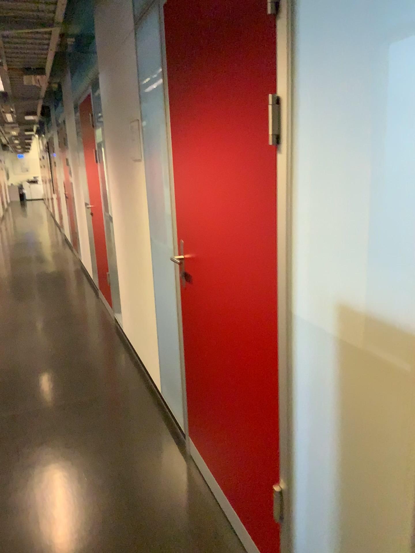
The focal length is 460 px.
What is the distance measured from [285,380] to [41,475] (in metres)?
1.56

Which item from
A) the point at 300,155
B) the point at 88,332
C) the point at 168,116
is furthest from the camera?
the point at 88,332

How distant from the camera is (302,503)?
1.30m

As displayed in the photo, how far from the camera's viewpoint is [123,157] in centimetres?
316

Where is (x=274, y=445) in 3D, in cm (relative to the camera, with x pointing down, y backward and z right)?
(53, -139, 21)

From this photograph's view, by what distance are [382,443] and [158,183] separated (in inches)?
68.3

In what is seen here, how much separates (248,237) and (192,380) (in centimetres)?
102

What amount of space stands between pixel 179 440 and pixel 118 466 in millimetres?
335

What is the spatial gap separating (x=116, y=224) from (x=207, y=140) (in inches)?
77.6

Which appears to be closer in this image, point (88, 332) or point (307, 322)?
point (307, 322)

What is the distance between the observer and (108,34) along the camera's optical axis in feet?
9.66

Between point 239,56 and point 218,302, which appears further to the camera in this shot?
point 218,302

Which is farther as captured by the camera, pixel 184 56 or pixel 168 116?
pixel 168 116

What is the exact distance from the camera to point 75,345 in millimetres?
3859

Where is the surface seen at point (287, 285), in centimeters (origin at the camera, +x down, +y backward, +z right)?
(4, -123, 22)

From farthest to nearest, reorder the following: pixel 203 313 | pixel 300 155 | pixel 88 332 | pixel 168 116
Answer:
pixel 88 332 > pixel 168 116 > pixel 203 313 > pixel 300 155

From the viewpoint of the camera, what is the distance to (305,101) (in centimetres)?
106

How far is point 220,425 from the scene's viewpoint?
1863 millimetres

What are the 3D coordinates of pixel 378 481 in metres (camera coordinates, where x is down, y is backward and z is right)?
(0.44, -0.97, 0.36)

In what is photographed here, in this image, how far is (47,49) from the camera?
3.40 m

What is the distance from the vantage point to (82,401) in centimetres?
293

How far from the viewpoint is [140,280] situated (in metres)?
3.18

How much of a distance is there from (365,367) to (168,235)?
5.03 feet
